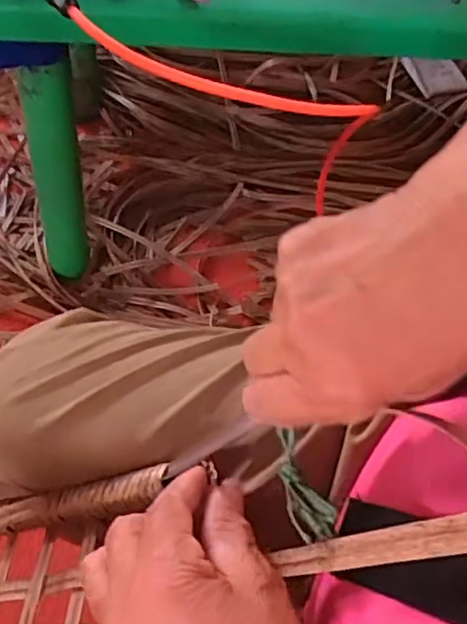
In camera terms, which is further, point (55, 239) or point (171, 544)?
point (55, 239)

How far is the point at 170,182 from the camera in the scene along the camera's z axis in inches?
42.40

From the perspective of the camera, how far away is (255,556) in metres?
0.269

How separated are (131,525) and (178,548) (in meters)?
0.042

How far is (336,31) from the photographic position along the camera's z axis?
56.8 centimetres

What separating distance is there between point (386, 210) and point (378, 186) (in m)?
0.966

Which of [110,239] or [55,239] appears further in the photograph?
[110,239]

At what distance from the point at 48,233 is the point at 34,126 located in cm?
17.7

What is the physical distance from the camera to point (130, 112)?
3.852 ft

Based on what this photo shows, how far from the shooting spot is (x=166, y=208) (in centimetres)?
104.4

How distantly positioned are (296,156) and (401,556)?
3.293 feet

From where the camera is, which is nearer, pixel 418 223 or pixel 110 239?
pixel 418 223

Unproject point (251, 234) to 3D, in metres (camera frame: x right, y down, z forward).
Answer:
(0.031, -0.132, 1.055)

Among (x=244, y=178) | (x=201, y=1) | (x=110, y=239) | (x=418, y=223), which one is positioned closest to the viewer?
(x=418, y=223)

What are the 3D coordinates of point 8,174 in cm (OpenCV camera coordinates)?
(-38.9, -23.8, 106.2)

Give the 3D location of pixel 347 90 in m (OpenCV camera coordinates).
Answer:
(0.237, -0.459, 1.274)

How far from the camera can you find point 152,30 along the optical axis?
1.803ft

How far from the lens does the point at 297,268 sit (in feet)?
0.760

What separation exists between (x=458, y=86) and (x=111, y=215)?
845mm

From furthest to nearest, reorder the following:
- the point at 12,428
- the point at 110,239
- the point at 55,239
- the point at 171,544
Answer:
the point at 110,239 > the point at 55,239 > the point at 12,428 > the point at 171,544

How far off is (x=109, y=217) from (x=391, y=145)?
0.560m

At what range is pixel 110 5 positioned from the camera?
524 mm

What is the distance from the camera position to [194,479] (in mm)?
308
